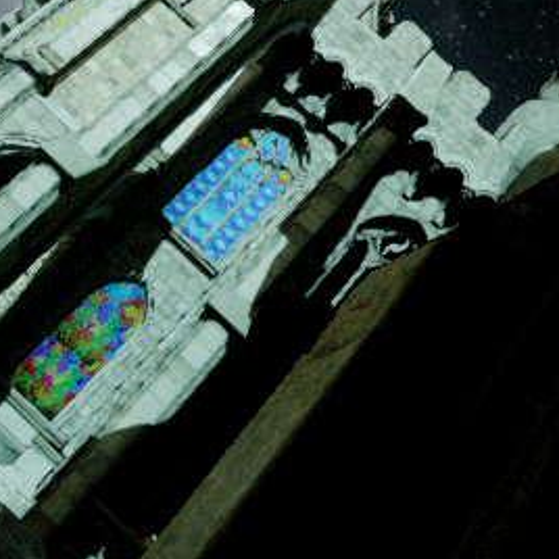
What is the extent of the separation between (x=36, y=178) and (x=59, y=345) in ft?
47.2

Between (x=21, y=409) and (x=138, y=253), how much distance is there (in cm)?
516

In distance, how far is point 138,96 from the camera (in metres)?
13.2

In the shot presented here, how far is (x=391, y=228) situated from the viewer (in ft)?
68.7

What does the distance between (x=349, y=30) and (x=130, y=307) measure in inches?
515

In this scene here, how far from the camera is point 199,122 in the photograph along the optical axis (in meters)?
19.2

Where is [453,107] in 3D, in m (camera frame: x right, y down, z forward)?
(5.26, -5.39, 21.17)

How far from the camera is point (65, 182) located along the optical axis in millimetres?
11894

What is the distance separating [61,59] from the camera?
59.9ft

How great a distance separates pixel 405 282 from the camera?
2860mm

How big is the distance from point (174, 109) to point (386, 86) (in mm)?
8472

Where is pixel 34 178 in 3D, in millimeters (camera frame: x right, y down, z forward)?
(-4499, -1882, 11670)

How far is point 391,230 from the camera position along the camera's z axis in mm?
20964

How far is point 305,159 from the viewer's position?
20.6 metres

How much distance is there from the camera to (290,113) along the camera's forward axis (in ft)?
67.9

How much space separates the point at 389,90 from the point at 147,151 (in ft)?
29.4

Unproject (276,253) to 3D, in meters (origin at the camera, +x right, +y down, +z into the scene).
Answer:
(-0.11, -0.57, 13.34)

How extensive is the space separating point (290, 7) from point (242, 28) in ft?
9.43
